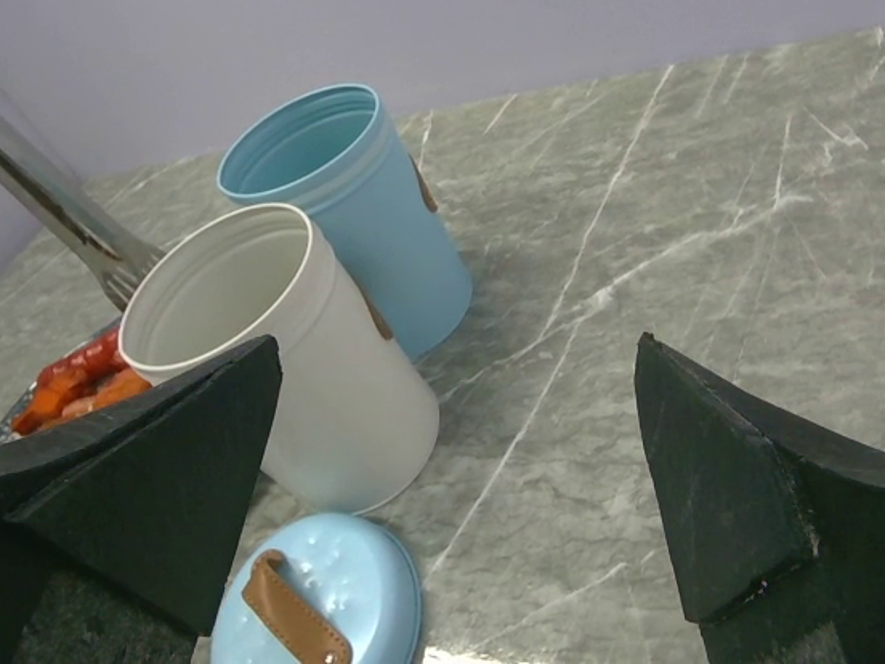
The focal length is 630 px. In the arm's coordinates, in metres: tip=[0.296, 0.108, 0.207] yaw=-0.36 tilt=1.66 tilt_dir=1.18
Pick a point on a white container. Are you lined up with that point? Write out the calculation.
White container: pixel (351, 408)
Going straight down, the gripper lands at: (624, 618)
Error right in the picture ≈ -0.108 m
Error up in the picture ≈ 0.085 m
Picture right, in the arm's axes = (cos(yaw), sin(yaw)) = (cos(-0.36), sin(-0.36)) = (0.936, -0.352)
Picture up, in the arm's axes = (-sin(yaw), cos(yaw)) = (0.352, 0.936)
Move = error right · picture right + error up · picture up = -0.108 · (0.936, -0.352) + 0.085 · (0.352, 0.936) = (-0.071, 0.118) m
Goal = tip + move = (0.296, 0.108) + (-0.071, 0.118) = (0.225, 0.226) m
Distance to move = √((-0.071)² + 0.118²) = 0.138 m
Lined up (within 0.02 m)? 0.138 ≥ 0.02, so no
